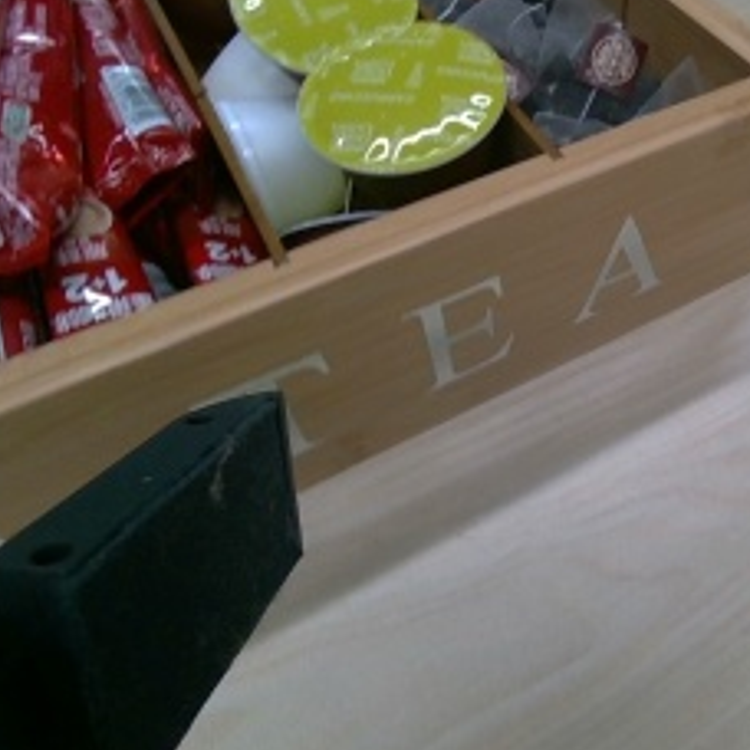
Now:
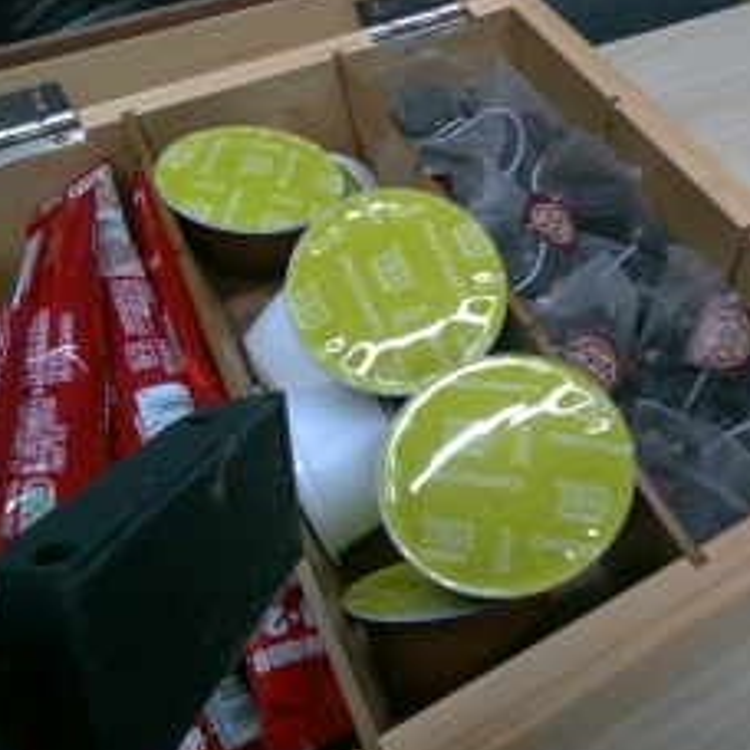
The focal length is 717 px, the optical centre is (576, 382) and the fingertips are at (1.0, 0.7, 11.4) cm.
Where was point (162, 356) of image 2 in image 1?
[123, 50]
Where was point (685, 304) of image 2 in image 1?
[577, 33]
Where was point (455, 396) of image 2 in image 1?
[364, 50]
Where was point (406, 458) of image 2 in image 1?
[320, 89]
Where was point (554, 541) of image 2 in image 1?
[437, 134]
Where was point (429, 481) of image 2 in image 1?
[338, 101]
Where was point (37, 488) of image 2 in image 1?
[15, 106]
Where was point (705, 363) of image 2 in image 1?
[594, 80]
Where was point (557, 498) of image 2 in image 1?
[442, 107]
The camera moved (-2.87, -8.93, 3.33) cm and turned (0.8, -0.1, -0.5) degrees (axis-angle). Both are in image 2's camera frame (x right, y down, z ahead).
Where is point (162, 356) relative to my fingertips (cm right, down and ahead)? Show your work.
In image 1: (123, 50)
Lens distortion: small
With the camera's turn undone = (123, 50) rotated by (-0.8, 0.1, 0.5) degrees = (130, 59)
Shift in y = 59 − 356 = -297 px
Pixels from centre = 59 − 382 = -323 px
Depth = (focal length × move down − pixels from centre × move ahead) / shift = (717 × (-8.93) − (-323) × 3.33) / (-297) = (-6402.81 − (-1075.59)) / (-297) = -5327.22 / (-297) = 17.9 cm
Right of the camera = (x − centre x) × depth / focal length = (162 − 576) × 17.9 / 717 = -10.3 cm
Down from the camera = (y − centre y) × depth / focal length = (356 − 382) × 17.9 / 717 = -0.6 cm
From the fingertips = (right, down, depth) − fingertips = (-10.3, -0.6, 17.9) − (1.0, 0.7, 11.4) = (-11.3, -1.3, 6.5) cm
Between the fingers? no
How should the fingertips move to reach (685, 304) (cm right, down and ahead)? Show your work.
In image 1: (577, 33)
Lens distortion: small
With the camera's turn undone = (577, 33) rotated by (-0.8, 0.1, 0.5) degrees = (581, 45)
Shift in y = 45 − 304 = -259 px
Pixels from centre = 45 − 382 = -337 px
Depth = (focal length × move down − pixels from centre × move ahead) / shift = (717 × (-8.93) − (-337) × 3.33) / (-259) = (-6402.81 − (-1122.21)) / (-259) = -5280.6 / (-259) = 20.4 cm
Right of the camera = (x − centre x) × depth / focal length = (685 − 576) × 20.4 / 717 = 3.1 cm
Down from the camera = (y − centre y) × depth / focal length = (304 − 382) × 20.4 / 717 = -2.2 cm
From the fingertips = (right, down, depth) − fingertips = (3.1, -2.2, 20.4) − (1.0, 0.7, 11.4) = (2.1, -2.9, 9.0) cm
Between the fingers? no
